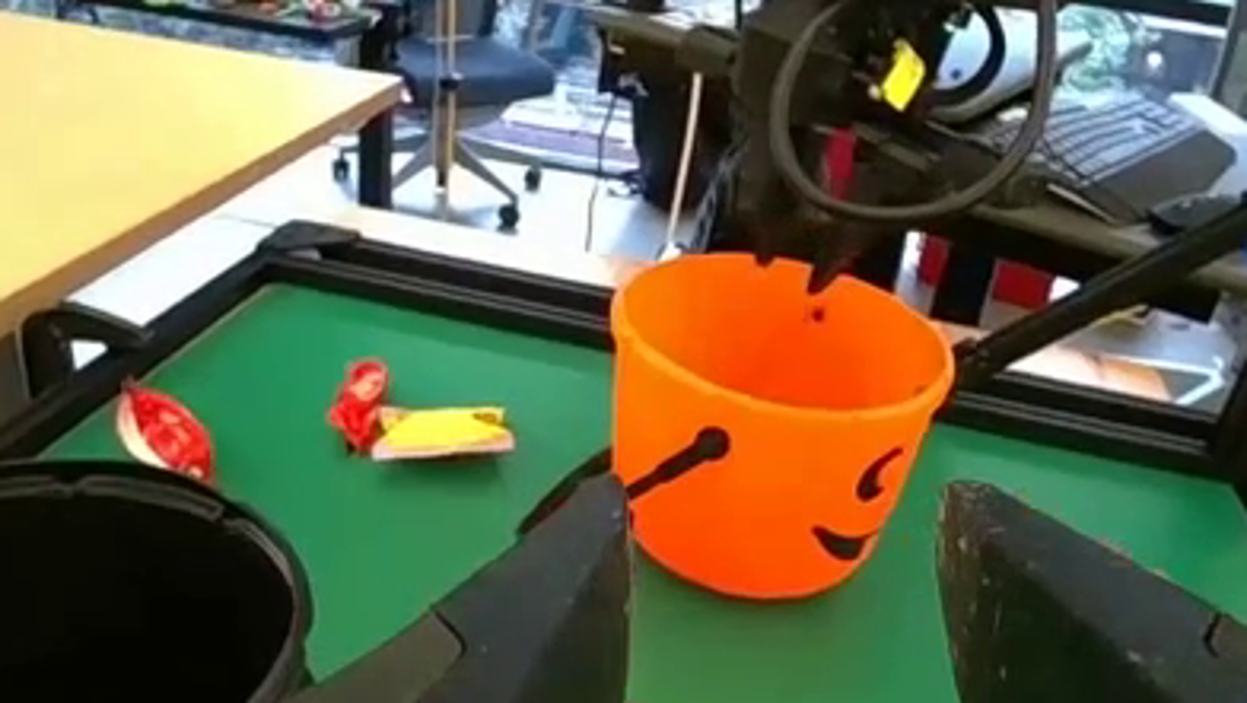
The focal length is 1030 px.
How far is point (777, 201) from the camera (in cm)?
51.1
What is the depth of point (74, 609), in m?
0.38
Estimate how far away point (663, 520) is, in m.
0.52
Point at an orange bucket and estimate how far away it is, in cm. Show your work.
Pixel: (765, 532)
Edges: (615, 426), (927, 426)
Apparent span = 927 - 615 = 312 px
Actual span: about 15.1 cm
Depth = focal length * actual span / apparent span = 1030 * 15.1 / 312 = 49.8 cm
